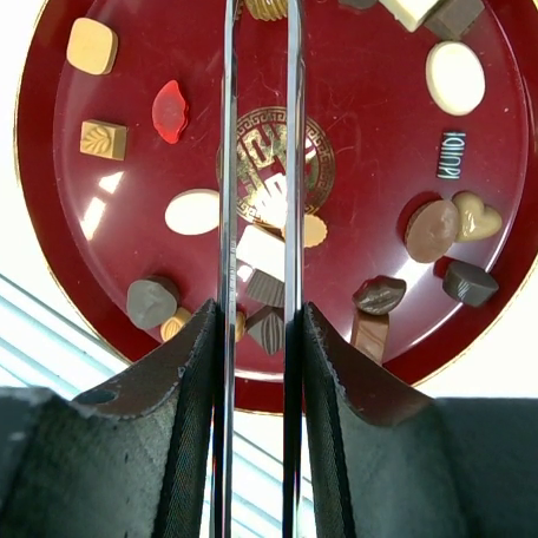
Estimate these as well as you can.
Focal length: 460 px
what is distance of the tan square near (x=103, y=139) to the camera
264 millimeters.

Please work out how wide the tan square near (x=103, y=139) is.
25 millimeters.

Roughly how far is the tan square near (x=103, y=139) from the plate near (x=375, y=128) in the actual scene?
155 millimeters.

